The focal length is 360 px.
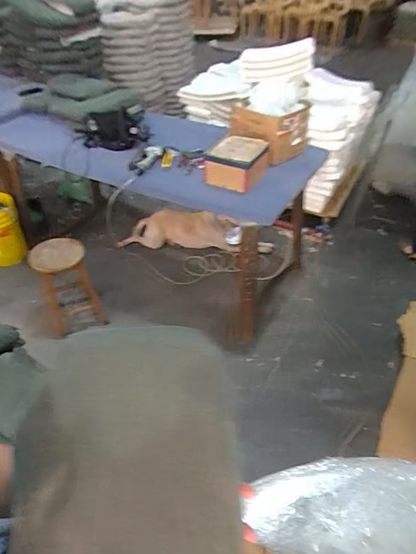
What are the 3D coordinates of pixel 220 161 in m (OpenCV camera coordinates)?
(0.048, -0.448, 1.707)

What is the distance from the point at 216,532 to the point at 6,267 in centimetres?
270.4

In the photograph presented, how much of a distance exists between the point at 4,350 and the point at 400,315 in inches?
75.82

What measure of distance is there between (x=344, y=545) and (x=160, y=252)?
7.459 ft

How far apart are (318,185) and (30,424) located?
8.193 feet

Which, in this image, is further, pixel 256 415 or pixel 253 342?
pixel 253 342

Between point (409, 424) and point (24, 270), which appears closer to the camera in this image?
point (409, 424)

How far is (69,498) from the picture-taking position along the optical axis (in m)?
0.313

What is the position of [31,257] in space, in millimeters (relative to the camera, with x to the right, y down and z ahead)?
(-958, -69, 1993)

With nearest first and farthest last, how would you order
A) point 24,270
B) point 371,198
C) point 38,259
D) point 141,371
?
point 141,371 < point 38,259 < point 24,270 < point 371,198

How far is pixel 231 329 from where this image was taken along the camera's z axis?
6.441 feet

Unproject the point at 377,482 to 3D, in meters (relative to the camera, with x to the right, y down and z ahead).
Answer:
(0.347, 0.419, 0.652)

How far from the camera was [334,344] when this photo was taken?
1938mm

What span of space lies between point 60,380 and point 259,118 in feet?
5.597

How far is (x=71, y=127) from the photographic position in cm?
235.3

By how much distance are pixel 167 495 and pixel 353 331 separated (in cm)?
188.0

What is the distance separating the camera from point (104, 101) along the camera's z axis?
255.3 cm

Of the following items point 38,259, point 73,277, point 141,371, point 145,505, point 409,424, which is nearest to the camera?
point 145,505

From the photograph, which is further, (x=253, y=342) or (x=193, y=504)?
(x=253, y=342)

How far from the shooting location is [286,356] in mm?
1892

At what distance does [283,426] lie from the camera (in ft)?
5.167

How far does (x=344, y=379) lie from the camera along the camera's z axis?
175.7 centimetres

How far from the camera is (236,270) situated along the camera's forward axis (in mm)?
2473
